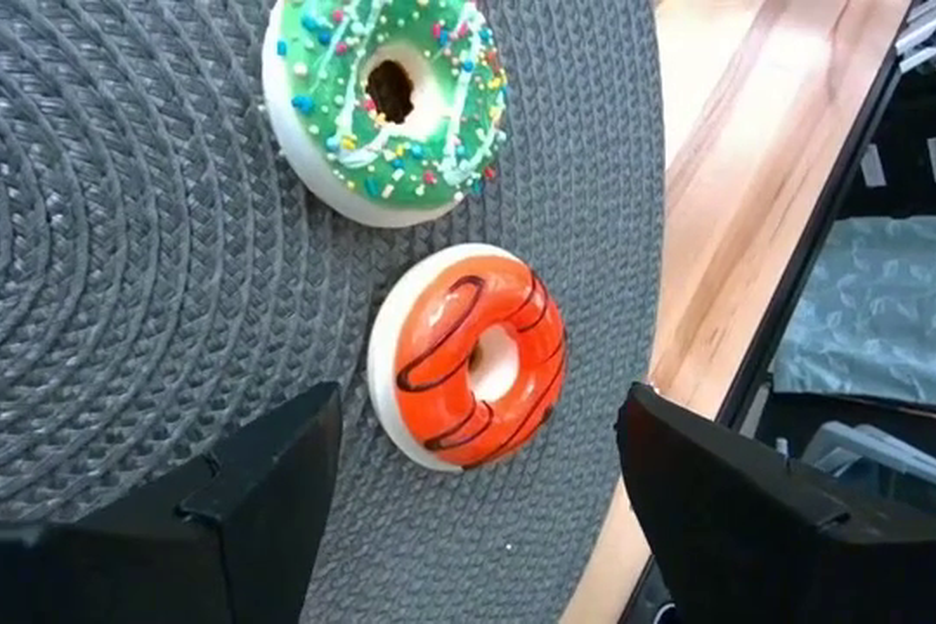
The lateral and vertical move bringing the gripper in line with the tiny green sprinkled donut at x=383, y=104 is 21 mm left and 57 mm up.
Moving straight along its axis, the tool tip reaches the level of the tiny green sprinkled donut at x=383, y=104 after 20 mm.
